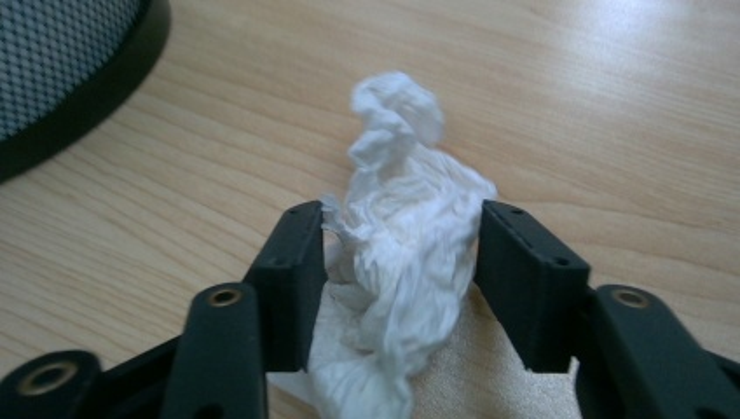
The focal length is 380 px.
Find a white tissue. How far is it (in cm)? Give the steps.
Position in the image: (404, 224)
Opposite edges: (340, 238), (469, 274)
Size in the image = √((469 - 340)² + (274 - 238)²) = 134 px
True size ≈ 3.3 cm
Depth = focal length · true size / size in the image = 380 · 3.3 / 134 = 9.4 cm
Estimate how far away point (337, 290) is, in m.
0.09
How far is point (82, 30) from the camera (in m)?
0.15
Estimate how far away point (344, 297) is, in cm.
9.2
